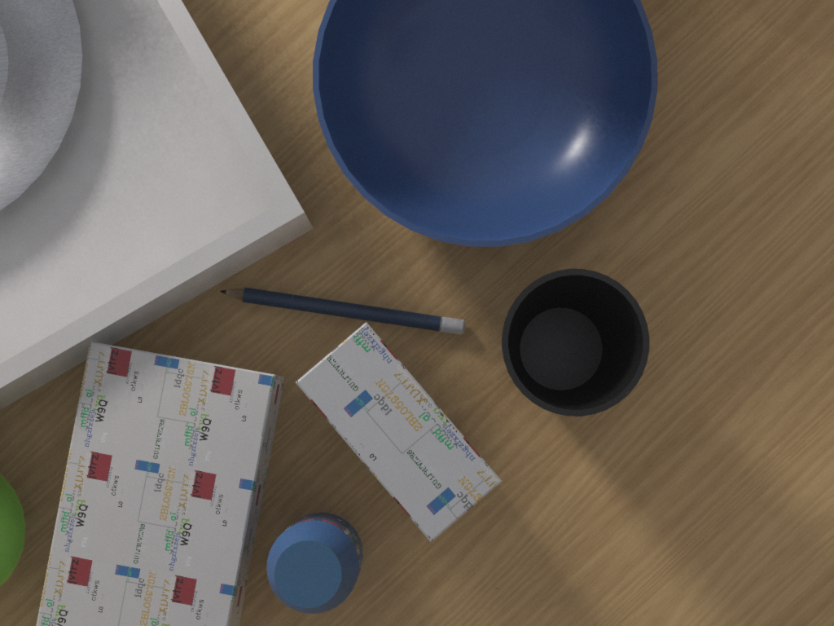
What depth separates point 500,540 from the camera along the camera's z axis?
0.923 m

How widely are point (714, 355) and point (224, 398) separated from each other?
254mm

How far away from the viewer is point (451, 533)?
0.923 metres

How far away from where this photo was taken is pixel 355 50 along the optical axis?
36.10 inches

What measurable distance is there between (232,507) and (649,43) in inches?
11.92

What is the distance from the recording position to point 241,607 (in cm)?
91.4

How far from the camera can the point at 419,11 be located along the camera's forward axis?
93.0cm

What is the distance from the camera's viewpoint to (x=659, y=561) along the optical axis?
0.922m

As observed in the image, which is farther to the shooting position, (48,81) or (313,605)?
(48,81)

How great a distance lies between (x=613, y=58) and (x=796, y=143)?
0.106 metres

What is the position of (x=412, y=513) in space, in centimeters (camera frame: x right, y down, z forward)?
(-0.2, 8.3, 75.2)

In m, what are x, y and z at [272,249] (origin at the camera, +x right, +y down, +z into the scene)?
(-0.073, -0.032, 0.919)

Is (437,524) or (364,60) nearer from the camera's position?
(437,524)

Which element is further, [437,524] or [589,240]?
[589,240]

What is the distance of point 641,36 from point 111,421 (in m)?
0.320

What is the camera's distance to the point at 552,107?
93.1 centimetres

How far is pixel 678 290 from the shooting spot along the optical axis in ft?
3.051
